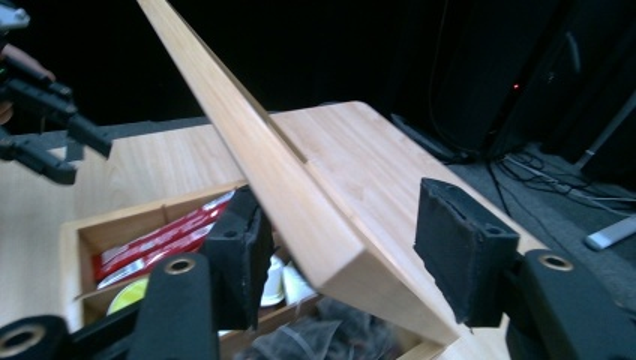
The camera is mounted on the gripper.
spatial distance the spot at pixel (293, 327) to the spot at pixel (63, 180) (m): 0.22
camera depth of the spot at pixel (293, 327) (m): 0.25
the spot at pixel (224, 203) camera depth (m): 0.31
more distant: the spot at pixel (446, 198) or the spot at pixel (621, 20): spot at pixel (621, 20)
depth reading for the spot at pixel (243, 60) (m): 1.26
the spot at pixel (597, 117) camera distance (m): 1.73
